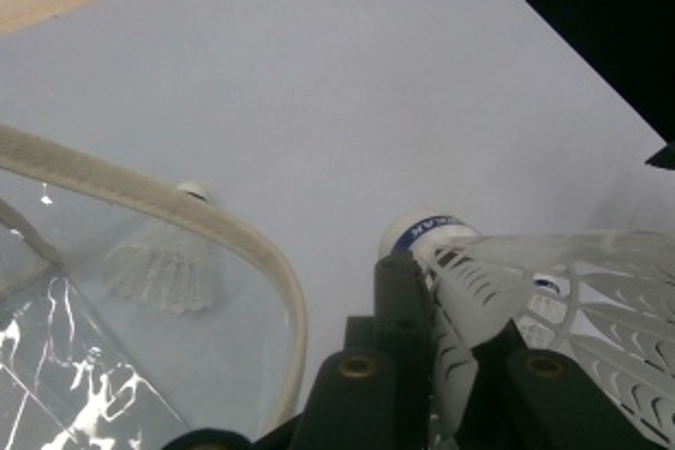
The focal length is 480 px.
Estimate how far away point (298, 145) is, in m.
0.36
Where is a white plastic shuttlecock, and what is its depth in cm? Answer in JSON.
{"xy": [160, 265], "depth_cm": 29.9}
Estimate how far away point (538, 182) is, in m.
0.43
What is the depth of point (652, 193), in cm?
47.2
